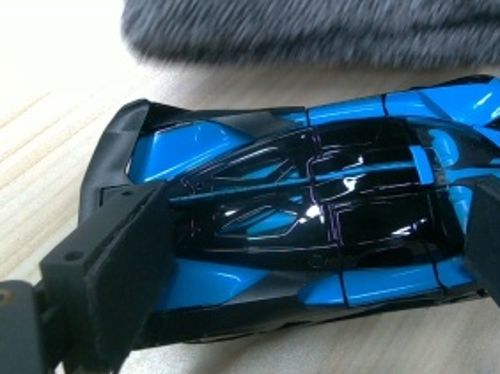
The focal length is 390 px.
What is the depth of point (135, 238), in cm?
7.3
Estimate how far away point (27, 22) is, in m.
0.176
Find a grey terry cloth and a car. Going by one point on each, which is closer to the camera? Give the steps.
Grey terry cloth: pixel (211, 13), depth ~ 12.2 cm
Car: pixel (320, 192), depth ~ 9.2 cm
Depths: 9.2 < 12.2
Answer: car
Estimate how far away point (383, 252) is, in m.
0.089
